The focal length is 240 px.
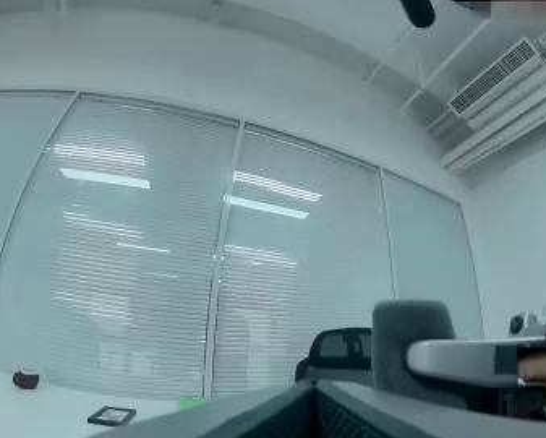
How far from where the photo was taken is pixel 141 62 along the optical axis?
141.8cm

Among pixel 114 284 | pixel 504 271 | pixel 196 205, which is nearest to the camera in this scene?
pixel 114 284

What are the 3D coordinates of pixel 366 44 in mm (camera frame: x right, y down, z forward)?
(694, -1423, 1688)

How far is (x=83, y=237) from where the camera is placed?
989 mm

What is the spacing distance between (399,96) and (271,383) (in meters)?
2.621

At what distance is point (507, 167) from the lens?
1.666 meters

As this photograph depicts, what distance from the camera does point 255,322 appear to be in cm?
103.8

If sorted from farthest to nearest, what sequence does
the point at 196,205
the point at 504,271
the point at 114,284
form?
the point at 504,271
the point at 196,205
the point at 114,284

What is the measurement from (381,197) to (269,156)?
2.602ft

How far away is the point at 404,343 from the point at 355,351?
845 millimetres

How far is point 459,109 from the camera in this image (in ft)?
5.140

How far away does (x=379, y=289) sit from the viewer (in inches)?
50.25

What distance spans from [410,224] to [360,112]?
3.244 feet

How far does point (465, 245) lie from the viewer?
1685 mm

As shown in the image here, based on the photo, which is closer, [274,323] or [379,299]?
[274,323]

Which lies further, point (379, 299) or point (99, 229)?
point (379, 299)

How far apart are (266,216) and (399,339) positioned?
44.15 inches

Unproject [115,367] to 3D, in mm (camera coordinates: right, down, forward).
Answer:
(-671, 579, 825)

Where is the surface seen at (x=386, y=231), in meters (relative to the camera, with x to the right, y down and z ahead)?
(0.727, 0.066, 1.463)

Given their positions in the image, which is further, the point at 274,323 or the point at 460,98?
the point at 460,98

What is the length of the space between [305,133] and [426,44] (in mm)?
1373

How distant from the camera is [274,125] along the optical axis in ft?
4.871

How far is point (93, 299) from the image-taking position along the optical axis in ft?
2.984
